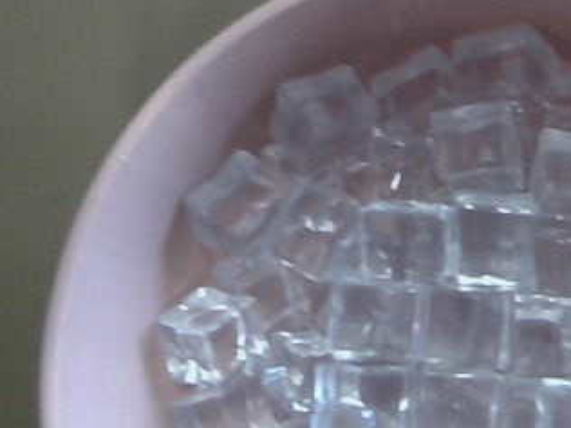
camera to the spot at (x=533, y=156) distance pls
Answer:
22.5 centimeters
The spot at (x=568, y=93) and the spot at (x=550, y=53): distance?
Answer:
1.2 centimeters
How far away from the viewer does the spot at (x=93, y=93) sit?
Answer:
29.7 centimeters
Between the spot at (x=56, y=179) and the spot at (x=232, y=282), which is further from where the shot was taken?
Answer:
The spot at (x=56, y=179)
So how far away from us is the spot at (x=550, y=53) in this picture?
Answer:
22.4 centimeters
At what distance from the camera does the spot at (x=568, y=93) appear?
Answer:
22.4 centimeters
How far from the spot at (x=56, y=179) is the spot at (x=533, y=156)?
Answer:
16.6 centimeters
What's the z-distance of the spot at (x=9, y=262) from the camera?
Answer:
30.5 centimeters
